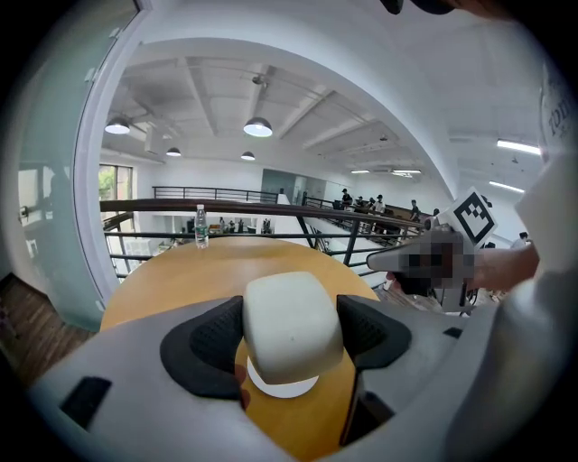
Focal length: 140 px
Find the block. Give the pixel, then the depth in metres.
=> [291, 325], 0.06 m
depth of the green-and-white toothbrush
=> not in frame
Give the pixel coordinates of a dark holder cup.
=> can't see any dark holder cup
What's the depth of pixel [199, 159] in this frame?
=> 5.09 m
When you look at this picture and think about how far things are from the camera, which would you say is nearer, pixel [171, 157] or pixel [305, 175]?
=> pixel [171, 157]
